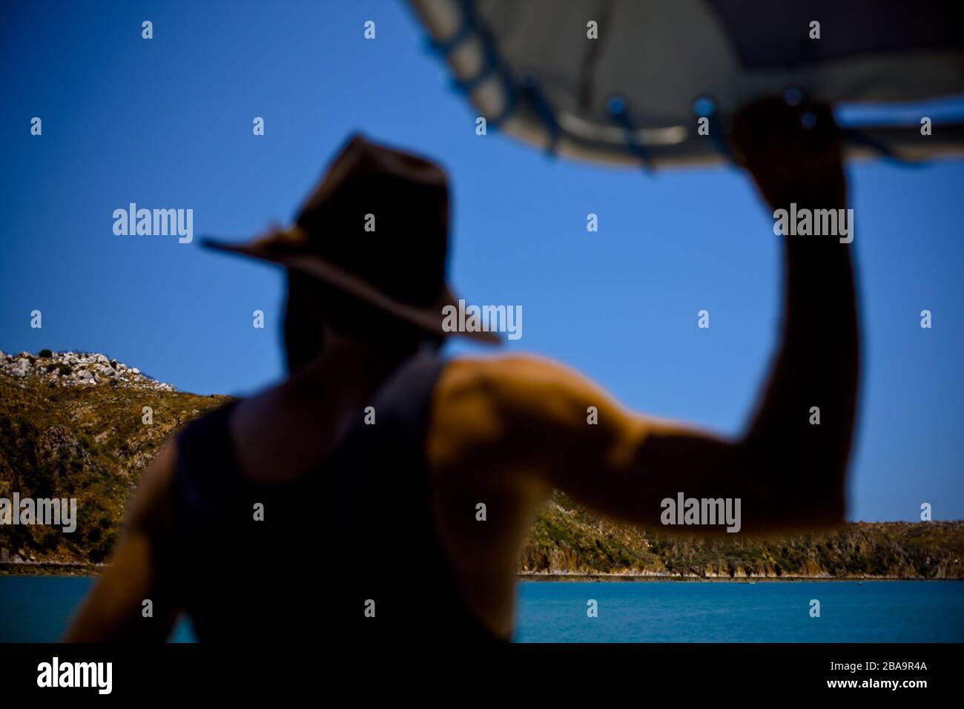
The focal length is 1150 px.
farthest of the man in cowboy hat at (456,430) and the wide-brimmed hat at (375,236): the wide-brimmed hat
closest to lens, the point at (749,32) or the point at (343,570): the point at (749,32)
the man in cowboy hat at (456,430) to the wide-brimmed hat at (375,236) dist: 29.7 cm
